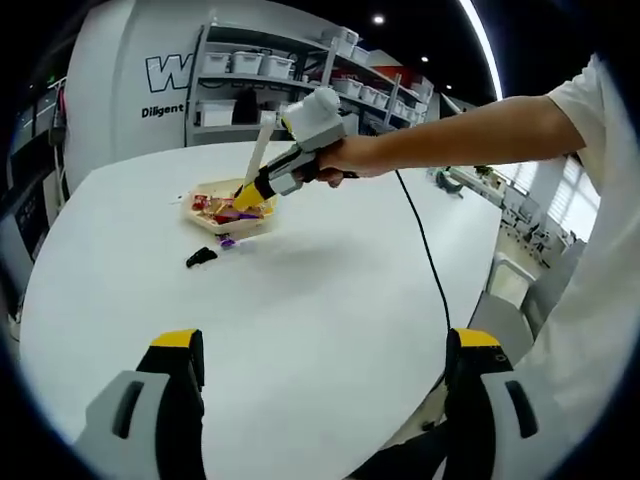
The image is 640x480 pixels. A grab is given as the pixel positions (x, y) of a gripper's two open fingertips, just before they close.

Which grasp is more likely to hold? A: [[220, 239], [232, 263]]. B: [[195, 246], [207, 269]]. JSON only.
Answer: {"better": "B", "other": "misses"}

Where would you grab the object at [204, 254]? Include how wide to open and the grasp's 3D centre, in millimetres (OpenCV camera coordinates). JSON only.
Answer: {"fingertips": [[192, 252], [207, 266]], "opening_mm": 47, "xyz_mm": [-197, 30, 291]}

